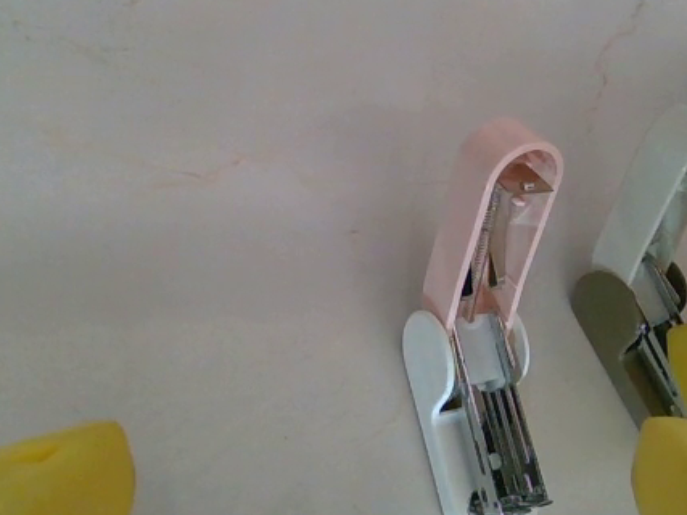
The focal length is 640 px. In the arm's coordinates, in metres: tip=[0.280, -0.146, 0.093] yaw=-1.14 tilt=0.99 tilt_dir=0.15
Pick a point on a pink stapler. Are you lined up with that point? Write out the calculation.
Pink stapler: pixel (465, 346)
Spot straight below the gripper: (264, 491)
Gap right in the picture ≈ 0.048 m
Gap up in the picture ≈ 0.035 m
Picture right, in the arm's axes = (cos(yaw), sin(yaw)) = (cos(-1.14), sin(-1.14)) = (0.418, -0.909)
Picture up, in the arm's axes = (-sin(yaw), cos(yaw)) = (0.909, 0.418)
Move = gap right × picture right + gap up × picture up = 0.048 × (0.418, -0.909) + 0.035 × (0.909, 0.418) = (0.052, -0.029) m
New position = tip + move = (0.280, -0.146) + (0.052, -0.029) = (0.332, -0.175) m
Distance to move = √(0.052² + (-0.029)²) = 0.060 m
Lined up (within 0.02 m)? 0.060 ≥ 0.02, so no
